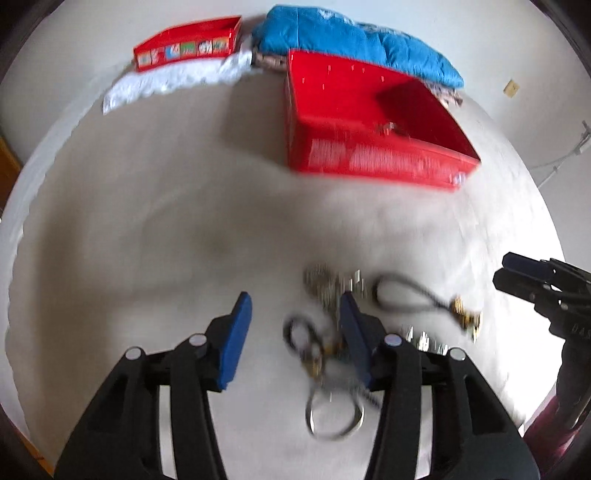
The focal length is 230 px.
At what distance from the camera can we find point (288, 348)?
16.2 cm

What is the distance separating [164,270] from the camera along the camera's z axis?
17.4cm

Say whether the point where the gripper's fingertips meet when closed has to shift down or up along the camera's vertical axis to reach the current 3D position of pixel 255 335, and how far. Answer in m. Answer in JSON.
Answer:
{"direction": "down", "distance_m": 0.037}

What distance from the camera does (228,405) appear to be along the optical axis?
0.136 m

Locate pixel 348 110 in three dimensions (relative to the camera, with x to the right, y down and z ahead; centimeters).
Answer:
(8.1, -21.0, 30.9)

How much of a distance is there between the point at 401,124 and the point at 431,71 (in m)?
0.199

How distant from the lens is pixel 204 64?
30.2 cm

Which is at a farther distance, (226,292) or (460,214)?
(460,214)

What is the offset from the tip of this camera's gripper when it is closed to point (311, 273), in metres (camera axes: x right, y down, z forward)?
(0.013, -0.010, 0.061)

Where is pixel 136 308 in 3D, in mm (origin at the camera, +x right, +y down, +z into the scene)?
(-139, 57, 155)

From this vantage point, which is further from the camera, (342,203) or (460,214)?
(460,214)

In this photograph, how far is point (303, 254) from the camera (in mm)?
197

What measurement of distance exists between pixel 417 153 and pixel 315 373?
0.235 meters

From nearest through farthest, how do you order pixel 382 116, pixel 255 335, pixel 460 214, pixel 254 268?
pixel 255 335 < pixel 254 268 < pixel 460 214 < pixel 382 116

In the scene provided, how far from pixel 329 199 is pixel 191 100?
10.87 inches

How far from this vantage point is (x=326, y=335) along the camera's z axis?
170mm

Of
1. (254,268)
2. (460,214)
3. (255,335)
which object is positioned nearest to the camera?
(255,335)

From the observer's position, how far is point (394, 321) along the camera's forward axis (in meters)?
0.181

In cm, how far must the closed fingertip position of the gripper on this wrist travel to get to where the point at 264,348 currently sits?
6.0

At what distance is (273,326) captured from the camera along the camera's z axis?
0.169 metres

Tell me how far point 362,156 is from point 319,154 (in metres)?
0.044

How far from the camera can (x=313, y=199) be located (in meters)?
0.223

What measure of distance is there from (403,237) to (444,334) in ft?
0.368

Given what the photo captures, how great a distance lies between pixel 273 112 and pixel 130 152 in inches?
8.16

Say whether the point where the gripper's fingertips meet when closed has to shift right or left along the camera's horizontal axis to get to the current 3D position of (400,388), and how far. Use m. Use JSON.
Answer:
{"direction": "right", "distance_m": 0.031}

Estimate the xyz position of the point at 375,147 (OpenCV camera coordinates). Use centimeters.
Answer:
(7.7, -9.5, 20.0)

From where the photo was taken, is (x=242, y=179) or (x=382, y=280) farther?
(x=242, y=179)
